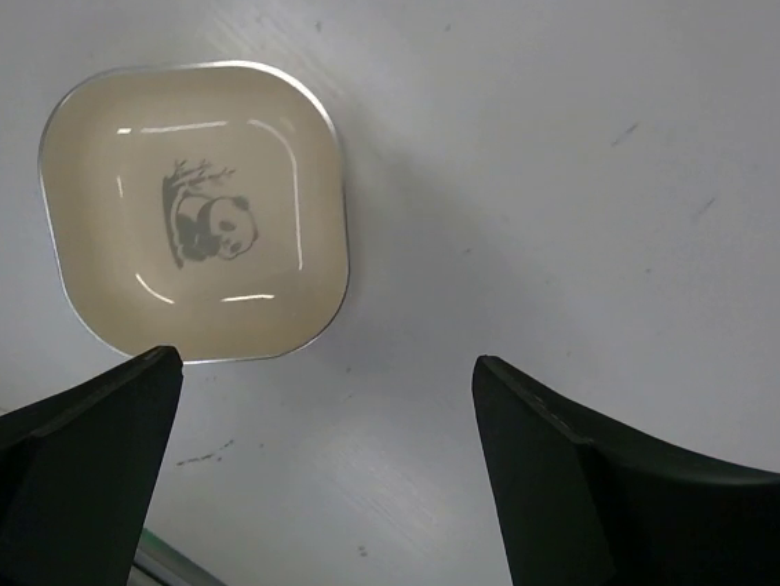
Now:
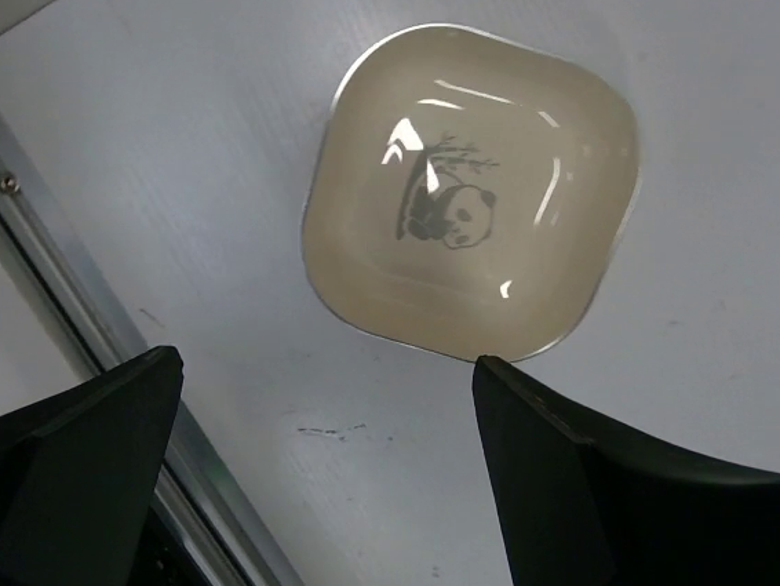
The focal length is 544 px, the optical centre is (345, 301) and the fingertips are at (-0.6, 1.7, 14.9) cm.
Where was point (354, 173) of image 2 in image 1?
[105, 223]
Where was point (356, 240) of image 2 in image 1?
[136, 285]
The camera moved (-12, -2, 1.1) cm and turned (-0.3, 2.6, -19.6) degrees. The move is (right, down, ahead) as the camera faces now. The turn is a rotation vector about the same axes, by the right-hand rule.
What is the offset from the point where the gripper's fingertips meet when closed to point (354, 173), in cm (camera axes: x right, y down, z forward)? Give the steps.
Match in image 1: (105, 223)
Lens distortion: small
With the camera's turn undone = (105, 223) rotated by (0.3, -2.6, 19.6) degrees = (117, 137)
Disparity in x = 117 - 354 = -237 px
Pixels from centre = 117 - 345 = -228 px
Depth = (focal length * move right - pixels from centre * move ahead) / disparity = (544 * (-12) - (-228) * 1.1) / (-237) = (-6528 - (-250.8)) / (-237) = -6277.2 / (-237) = 26.5 cm
Right of the camera = (x - centre x) * depth / focal length = (354 - 345) * 26.5 / 544 = 0.4 cm
Down from the camera = (y - centre y) * depth / focal length = (173 - 301) * 26.5 / 544 = -6.2 cm
From the fingertips = (right, down, depth) - fingertips = (0.4, -6.2, 26.5) - (-0.6, 1.7, 14.9) = (1.0, -7.9, 11.6) cm
Would closing now pinch that exact spot? no
